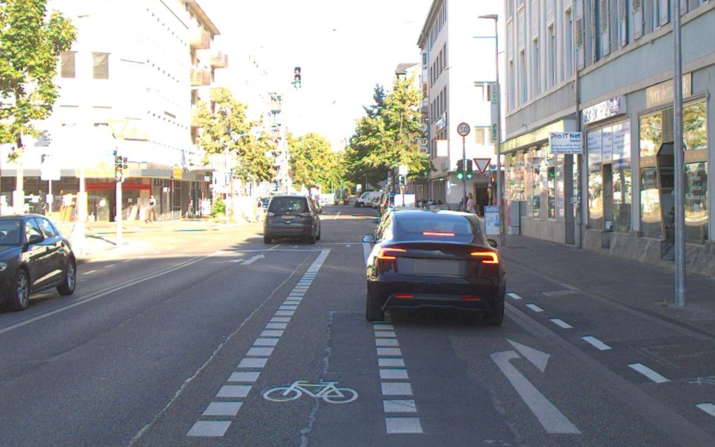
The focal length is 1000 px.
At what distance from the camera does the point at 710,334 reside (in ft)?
36.8

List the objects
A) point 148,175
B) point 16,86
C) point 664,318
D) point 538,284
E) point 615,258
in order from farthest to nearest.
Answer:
point 148,175 → point 16,86 → point 615,258 → point 538,284 → point 664,318

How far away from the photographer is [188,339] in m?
11.6

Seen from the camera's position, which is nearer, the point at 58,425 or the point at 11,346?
the point at 58,425

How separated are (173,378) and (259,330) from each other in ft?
11.1

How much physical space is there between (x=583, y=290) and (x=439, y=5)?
203 feet

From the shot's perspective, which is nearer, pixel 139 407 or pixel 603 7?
pixel 139 407

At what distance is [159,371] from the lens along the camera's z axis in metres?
9.52

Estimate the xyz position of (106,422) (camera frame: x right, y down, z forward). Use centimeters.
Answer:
(-179, 136, 731)

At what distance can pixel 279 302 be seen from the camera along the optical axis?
624 inches

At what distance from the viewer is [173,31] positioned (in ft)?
236

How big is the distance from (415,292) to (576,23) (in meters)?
18.6

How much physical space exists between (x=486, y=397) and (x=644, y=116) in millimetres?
16000

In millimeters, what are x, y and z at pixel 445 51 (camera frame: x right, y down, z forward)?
(6544, -12150, 73224)

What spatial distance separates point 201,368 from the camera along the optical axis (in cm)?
969

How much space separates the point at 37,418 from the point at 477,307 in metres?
6.05

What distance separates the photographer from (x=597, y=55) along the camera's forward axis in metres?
27.0

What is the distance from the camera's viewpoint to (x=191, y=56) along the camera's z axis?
8026cm

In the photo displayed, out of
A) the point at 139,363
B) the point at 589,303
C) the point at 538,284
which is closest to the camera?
the point at 139,363

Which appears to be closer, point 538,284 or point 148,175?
point 538,284

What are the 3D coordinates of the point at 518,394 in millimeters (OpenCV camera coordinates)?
(1352, 1373, 8382)

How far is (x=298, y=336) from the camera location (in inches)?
469

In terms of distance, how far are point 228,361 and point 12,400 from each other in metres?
2.40
